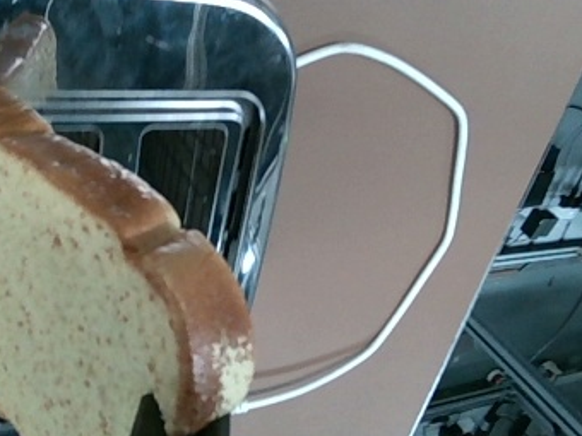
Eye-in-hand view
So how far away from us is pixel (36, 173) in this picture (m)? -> 0.161 m.
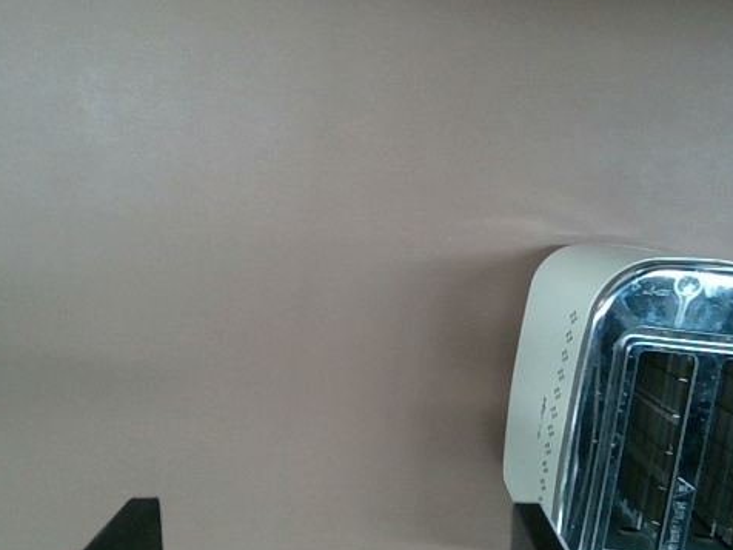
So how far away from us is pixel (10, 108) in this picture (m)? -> 0.523 m.
